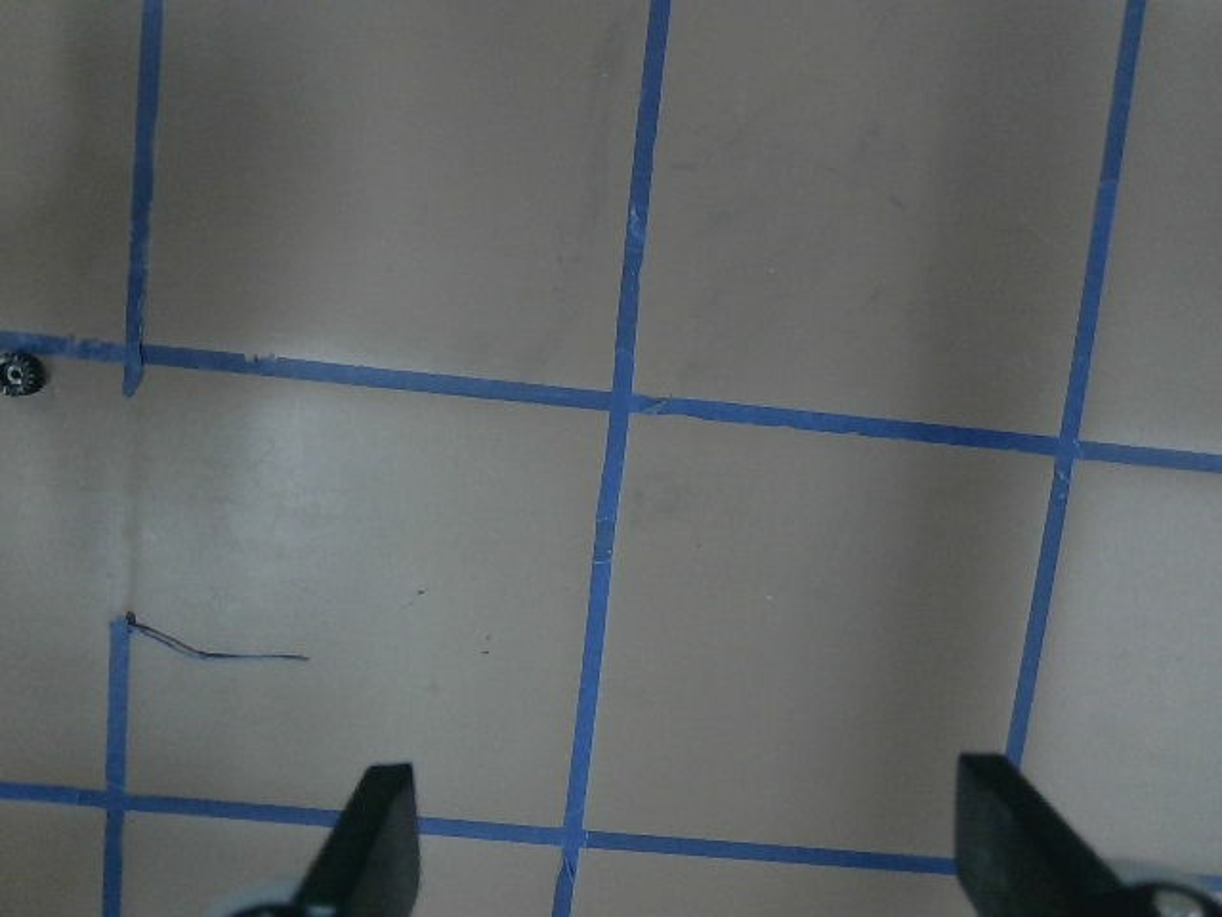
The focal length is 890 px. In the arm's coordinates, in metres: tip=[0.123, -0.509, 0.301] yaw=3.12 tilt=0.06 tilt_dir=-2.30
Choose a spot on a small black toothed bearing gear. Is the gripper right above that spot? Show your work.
Small black toothed bearing gear: pixel (23, 373)
Spot straight below the gripper: (617, 529)
Offset right in the image ≈ -0.294 m
Offset up in the image ≈ 0.087 m
Image right, in the arm's axes = (cos(yaw), sin(yaw)) = (cos(3.12), sin(3.12)) = (-1.000, 0.022)
Image up, in the arm's axes = (-sin(yaw), cos(yaw)) = (-0.022, -1.000)
Move = offset right × image right + offset up × image up = -0.294 × (-1.000, 0.022) + 0.087 × (-0.022, -1.000) = (0.292, -0.093) m
Goal = tip + move = (0.123, -0.509) + (0.292, -0.093) = (0.415, -0.602) m
Length of the move = √(0.292² + (-0.093)²) = 0.306 m
Lined up (within 0.02 m)? 0.306 ≥ 0.02, so no
